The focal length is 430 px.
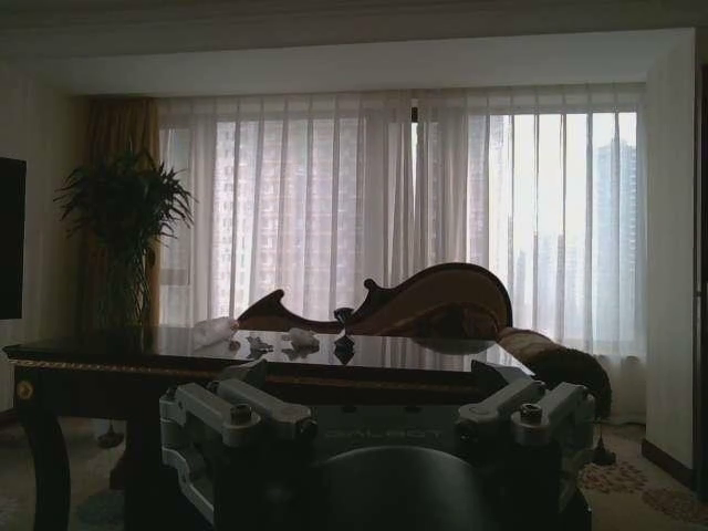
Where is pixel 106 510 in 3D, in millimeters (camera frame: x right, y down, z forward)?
(-1014, 1016, 1786)

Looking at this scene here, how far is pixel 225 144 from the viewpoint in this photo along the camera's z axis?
3.31 m

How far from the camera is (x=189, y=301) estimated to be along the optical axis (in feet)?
10.92

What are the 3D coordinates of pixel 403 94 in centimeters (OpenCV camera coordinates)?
(38.8, -125.9, 314.8)

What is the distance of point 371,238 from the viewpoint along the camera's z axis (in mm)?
3149

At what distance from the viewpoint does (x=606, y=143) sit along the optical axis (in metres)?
2.97

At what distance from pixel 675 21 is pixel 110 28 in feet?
9.74

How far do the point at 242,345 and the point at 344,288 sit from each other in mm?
2148

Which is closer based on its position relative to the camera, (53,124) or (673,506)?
(673,506)

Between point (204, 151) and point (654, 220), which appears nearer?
point (654, 220)

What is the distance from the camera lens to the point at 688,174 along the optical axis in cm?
209.1

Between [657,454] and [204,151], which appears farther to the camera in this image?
[204,151]

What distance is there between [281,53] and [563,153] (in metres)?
2.00

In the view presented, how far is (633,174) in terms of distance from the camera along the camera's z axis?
294.8cm

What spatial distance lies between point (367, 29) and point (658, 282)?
6.803ft

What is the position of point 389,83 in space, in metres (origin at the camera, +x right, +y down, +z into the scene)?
(0.267, -1.225, 2.877)

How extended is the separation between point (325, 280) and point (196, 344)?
7.082 ft

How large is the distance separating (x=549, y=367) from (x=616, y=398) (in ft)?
6.12

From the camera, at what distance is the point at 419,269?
3.09m

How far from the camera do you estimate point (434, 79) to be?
2.80m

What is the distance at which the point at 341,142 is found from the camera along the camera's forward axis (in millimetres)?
3190
